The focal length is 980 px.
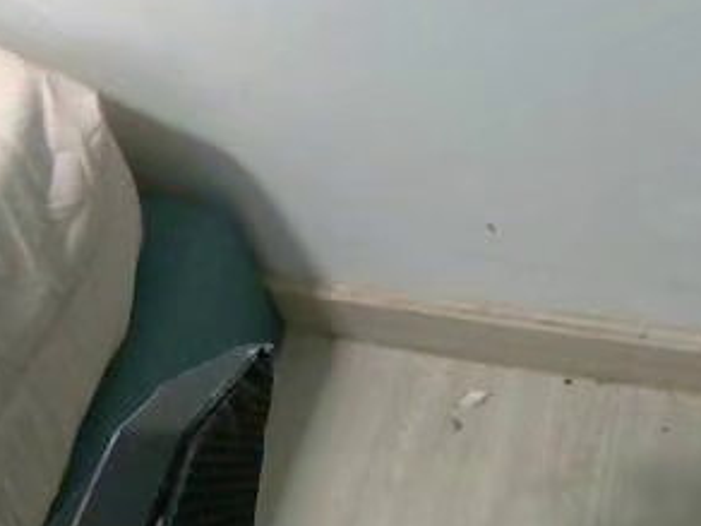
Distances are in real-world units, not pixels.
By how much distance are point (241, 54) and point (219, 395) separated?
23.65 inches

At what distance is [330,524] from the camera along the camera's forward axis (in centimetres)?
85.1

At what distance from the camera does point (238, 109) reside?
72.4 centimetres

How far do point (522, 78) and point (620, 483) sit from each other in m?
0.389

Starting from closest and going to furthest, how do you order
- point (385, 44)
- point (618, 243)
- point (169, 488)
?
1. point (169, 488)
2. point (385, 44)
3. point (618, 243)

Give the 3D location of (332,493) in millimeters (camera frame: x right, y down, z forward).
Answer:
(-14, 200, 869)

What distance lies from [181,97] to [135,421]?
0.667 metres

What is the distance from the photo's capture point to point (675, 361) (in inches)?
31.84

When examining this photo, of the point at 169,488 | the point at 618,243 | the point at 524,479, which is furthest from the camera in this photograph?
the point at 524,479

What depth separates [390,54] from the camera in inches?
24.59

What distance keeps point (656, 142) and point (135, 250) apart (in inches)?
14.80

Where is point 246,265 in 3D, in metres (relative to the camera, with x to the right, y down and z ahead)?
(-0.086, 0.003, 0.859)

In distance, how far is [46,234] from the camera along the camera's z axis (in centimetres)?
63.8

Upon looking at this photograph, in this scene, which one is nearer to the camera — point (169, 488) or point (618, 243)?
point (169, 488)

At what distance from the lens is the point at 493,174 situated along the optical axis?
27.26 inches

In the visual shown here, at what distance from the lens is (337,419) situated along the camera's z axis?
0.910 m

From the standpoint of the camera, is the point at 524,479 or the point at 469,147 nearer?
the point at 469,147

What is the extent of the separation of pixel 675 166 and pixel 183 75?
1.132 ft

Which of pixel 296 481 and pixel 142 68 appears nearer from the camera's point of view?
pixel 142 68

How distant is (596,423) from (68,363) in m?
0.442

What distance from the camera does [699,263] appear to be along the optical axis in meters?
0.698

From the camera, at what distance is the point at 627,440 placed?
2.741 feet

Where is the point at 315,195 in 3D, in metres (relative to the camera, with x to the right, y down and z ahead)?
(-0.026, -0.052, 0.785)
